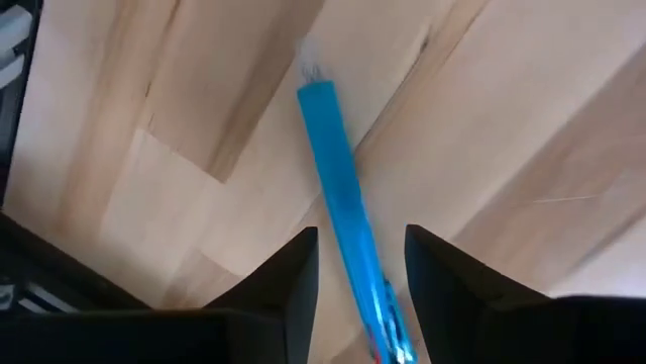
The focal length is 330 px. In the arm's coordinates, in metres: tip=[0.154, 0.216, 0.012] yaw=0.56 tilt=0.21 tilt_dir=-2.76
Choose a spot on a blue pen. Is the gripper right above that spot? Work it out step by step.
Blue pen: pixel (343, 206)
Where the gripper would land: (366, 221)
Gap right in the image ≈ -0.008 m
Gap up in the image ≈ 0.005 m
Image right, in the arm's axes = (cos(yaw), sin(yaw)) = (cos(0.56), sin(0.56)) = (0.847, 0.531)
Image up, in the arm's axes = (-sin(yaw), cos(yaw)) = (-0.531, 0.847)
Move = gap right × image right + gap up × image up = -0.008 × (0.847, 0.531) + 0.005 × (-0.531, 0.847) = (-0.009, 0.000) m
Target = tip + move = (0.154, 0.216) + (-0.009, 0.000) = (0.145, 0.216) m
Length of the move = √((-0.009)² + 0.000²) = 0.009 m
Lined up (within 0.02 m)? 0.009 < 0.02, so yes
